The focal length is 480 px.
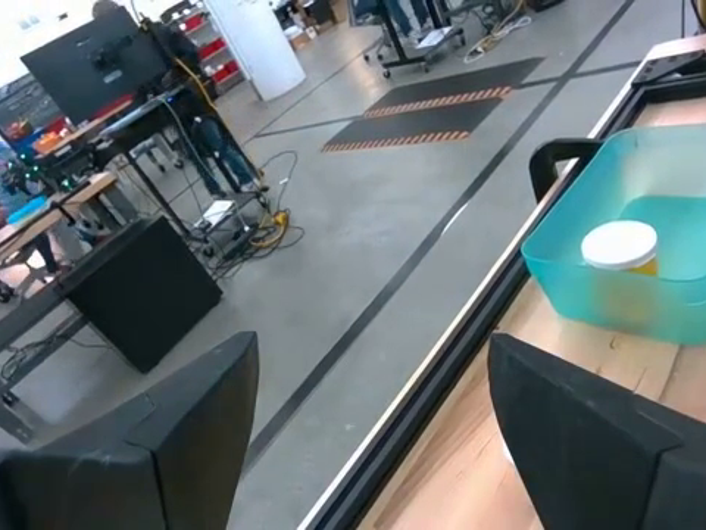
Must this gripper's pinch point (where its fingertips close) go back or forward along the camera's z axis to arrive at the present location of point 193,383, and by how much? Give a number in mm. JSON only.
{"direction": "back", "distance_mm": 33}

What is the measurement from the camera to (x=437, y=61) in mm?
4197

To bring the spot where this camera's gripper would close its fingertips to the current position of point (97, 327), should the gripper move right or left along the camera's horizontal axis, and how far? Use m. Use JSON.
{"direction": "left", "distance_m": 1.189}

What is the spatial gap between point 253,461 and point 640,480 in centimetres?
167.3

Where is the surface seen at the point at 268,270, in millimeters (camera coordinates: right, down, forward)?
(-469, 28, 2615)

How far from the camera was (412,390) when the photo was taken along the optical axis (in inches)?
14.88

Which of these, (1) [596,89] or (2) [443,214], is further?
(1) [596,89]

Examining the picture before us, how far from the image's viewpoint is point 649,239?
318mm

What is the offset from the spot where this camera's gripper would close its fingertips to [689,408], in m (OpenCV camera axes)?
(0.196, 0.066, 0.182)

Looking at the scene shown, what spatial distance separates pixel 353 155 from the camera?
3.372m

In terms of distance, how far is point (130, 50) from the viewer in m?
2.634

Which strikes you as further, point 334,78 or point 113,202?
point 334,78

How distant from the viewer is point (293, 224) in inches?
115.75

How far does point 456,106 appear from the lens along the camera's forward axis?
3.214 meters

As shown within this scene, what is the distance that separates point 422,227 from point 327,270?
502 mm

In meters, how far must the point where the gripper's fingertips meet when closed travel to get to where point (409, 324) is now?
1.664

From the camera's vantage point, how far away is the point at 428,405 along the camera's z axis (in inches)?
14.44

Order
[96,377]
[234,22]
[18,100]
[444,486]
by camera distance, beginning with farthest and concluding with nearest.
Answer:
1. [234,22]
2. [18,100]
3. [96,377]
4. [444,486]

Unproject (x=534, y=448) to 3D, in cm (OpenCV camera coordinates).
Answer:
(3.3, 3.3, 8.6)

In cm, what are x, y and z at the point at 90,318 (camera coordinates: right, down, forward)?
(-120.1, 24.5, 211.0)

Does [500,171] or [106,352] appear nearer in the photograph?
[500,171]

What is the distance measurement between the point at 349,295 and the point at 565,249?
169.0cm

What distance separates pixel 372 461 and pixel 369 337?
4.801ft

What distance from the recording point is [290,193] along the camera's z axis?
337.0 centimetres

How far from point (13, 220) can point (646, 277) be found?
281.2cm

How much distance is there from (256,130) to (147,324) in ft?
11.061

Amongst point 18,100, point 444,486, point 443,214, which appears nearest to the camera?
point 444,486
